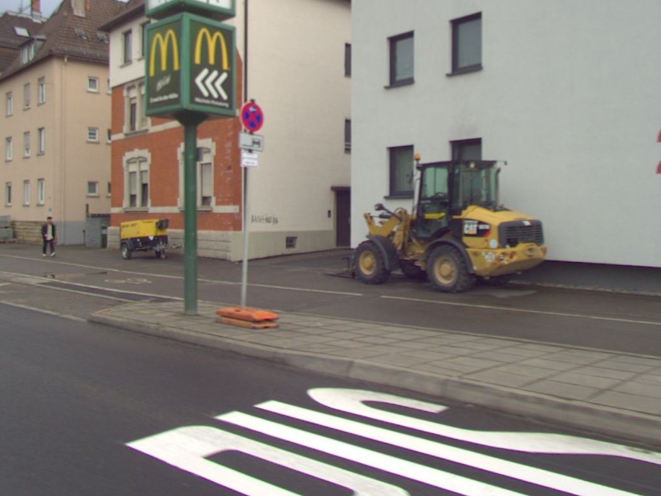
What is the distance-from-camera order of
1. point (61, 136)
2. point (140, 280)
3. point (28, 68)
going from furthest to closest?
point (28, 68)
point (61, 136)
point (140, 280)

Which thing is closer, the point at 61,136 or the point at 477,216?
the point at 477,216

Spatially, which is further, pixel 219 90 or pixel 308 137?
pixel 308 137

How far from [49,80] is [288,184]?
18.8 meters

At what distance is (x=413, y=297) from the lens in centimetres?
1210

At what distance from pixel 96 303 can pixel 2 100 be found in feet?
111

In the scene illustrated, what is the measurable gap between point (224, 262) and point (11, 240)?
75.3 feet

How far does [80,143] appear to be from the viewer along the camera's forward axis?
3454 cm

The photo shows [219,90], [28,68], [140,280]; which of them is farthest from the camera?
[28,68]

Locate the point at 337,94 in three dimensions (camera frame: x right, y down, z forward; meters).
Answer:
(0.26, -5.73, 24.56)

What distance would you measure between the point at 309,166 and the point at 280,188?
1531mm

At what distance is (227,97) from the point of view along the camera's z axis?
927 cm

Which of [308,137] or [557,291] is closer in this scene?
[557,291]

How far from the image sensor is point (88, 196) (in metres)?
35.1

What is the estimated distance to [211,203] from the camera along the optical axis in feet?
73.5

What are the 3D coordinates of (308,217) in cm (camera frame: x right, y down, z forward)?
(-81, -110, 2379)

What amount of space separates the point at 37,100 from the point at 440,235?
1182 inches

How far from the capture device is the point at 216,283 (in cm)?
1545

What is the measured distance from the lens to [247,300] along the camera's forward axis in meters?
11.9

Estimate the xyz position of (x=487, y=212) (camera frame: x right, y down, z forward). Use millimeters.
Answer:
(2953, -653, 12398)

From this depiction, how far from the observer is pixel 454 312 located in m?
10.3

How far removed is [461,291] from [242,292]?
14.7ft

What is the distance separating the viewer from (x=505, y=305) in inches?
436
